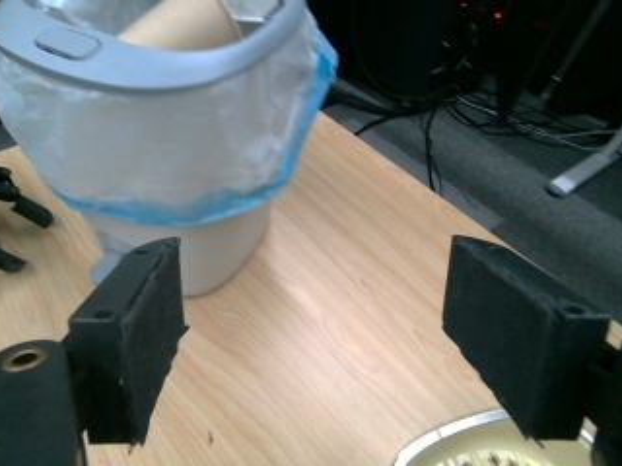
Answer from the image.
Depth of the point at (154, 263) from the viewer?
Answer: approx. 2.9 in
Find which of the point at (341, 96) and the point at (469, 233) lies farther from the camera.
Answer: the point at (341, 96)
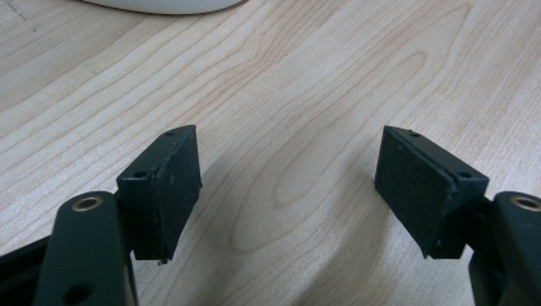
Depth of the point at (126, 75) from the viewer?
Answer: approx. 5.0 in
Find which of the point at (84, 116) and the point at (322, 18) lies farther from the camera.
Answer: the point at (322, 18)
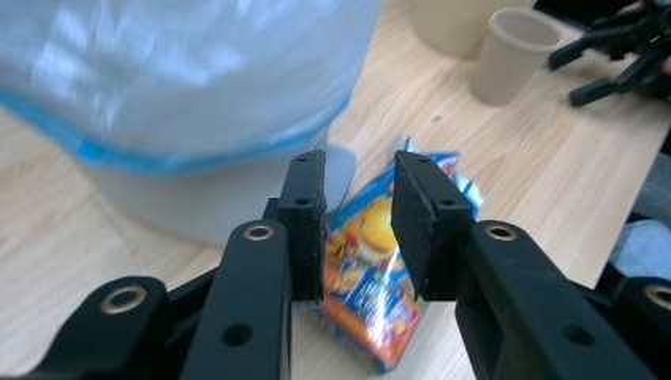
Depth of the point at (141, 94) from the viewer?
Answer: approx. 4.1 in
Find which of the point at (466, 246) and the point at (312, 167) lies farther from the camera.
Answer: the point at (312, 167)
